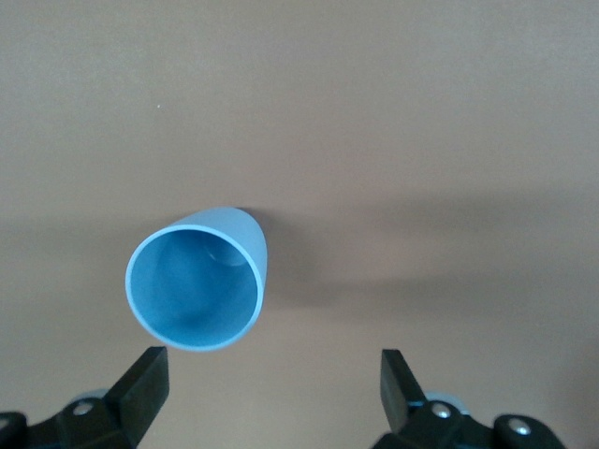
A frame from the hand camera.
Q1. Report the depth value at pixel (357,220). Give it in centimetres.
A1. 30.1 cm, roughly.

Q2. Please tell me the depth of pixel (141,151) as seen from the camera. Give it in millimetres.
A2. I'd estimate 290 mm.

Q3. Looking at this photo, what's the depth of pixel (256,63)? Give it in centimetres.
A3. It's roughly 27.2 cm from the lens.

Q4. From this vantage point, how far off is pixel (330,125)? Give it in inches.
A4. 11.1 in.

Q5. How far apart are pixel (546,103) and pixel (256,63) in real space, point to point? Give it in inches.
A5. ~8.8 in

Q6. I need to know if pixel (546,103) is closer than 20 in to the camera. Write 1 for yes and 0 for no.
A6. 1

